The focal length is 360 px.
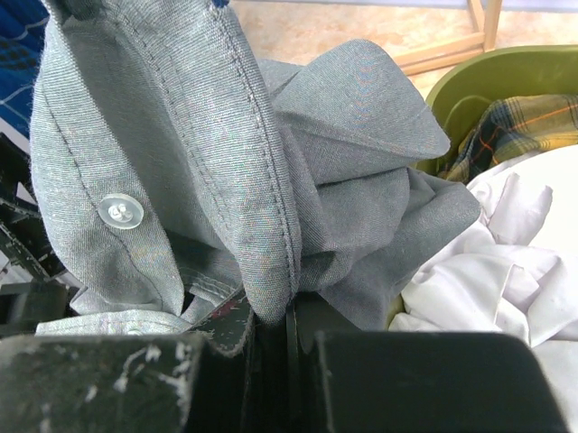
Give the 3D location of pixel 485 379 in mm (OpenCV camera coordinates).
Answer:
(18, 14, 32)

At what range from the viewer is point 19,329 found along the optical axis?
0.426 metres

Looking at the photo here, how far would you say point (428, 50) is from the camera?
1.759 feet

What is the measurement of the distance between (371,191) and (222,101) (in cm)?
7.6

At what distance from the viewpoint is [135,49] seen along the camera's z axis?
0.261 feet

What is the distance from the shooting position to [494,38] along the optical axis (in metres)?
0.495

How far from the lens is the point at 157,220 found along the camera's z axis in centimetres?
11.1

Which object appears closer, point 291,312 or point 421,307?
point 291,312

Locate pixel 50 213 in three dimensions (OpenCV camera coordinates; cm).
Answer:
(-7.1, -0.2, 10.4)

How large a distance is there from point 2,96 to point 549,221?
0.541 m

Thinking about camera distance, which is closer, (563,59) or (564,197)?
(564,197)

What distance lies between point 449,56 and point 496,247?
38.2 centimetres

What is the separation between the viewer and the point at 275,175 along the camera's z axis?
0.269 ft

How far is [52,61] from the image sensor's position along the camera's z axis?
84 millimetres

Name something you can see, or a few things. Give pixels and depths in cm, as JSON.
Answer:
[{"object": "white shirt", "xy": [506, 262], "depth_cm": 26.7}, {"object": "yellow-and-black plaid shirt", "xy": [525, 121], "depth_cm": 34.0}]

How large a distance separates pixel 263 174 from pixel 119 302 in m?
0.090

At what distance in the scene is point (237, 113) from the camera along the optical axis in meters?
0.077

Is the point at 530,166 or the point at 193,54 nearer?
the point at 193,54
